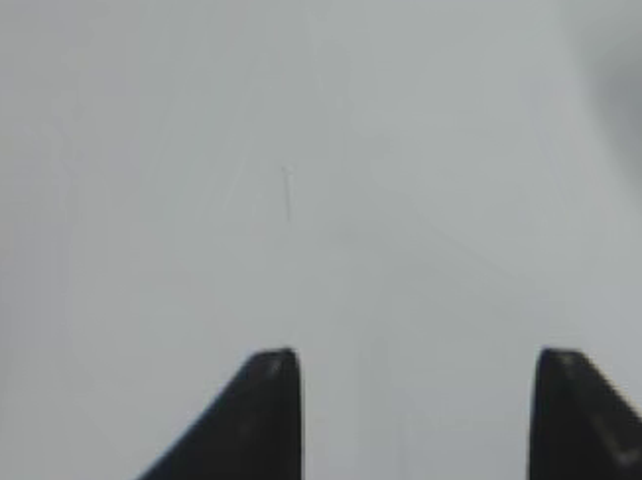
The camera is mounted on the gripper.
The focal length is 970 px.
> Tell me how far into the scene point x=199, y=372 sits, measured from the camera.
The camera is 42.5 centimeters from point x=199, y=372.
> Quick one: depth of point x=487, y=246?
I'd say 45.3 centimeters.
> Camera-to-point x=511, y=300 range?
Looks like 43.3 centimeters.
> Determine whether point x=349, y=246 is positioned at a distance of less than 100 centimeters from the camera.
Yes
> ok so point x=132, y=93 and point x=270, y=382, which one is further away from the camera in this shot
Point x=132, y=93 sits farther back.
